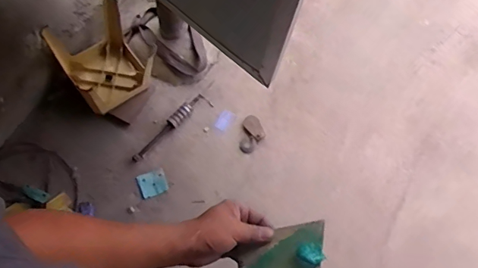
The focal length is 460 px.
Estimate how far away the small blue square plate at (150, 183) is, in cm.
169.9
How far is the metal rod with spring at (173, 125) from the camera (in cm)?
178.3
